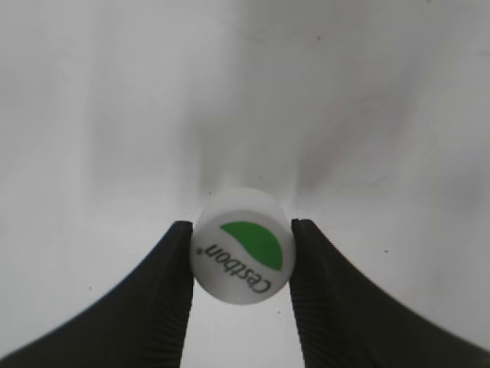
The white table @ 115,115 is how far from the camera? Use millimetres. 135
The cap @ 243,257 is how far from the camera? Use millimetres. 105
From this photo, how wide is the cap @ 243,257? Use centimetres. 2.9
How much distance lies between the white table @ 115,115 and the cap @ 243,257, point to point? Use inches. 2.8
